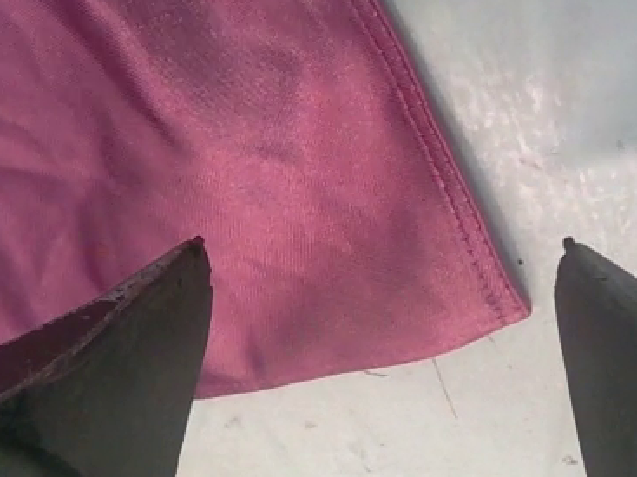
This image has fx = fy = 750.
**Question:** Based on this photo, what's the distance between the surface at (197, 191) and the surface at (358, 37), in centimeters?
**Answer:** ~6.3 cm.

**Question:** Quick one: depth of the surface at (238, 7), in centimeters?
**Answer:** ~15.6 cm.

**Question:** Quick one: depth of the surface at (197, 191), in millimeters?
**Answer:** ~192 mm.

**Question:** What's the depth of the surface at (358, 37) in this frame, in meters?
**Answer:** ~0.153 m.

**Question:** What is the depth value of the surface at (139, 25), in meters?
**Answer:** ~0.165 m.

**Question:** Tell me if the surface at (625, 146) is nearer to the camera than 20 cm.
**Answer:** Yes.

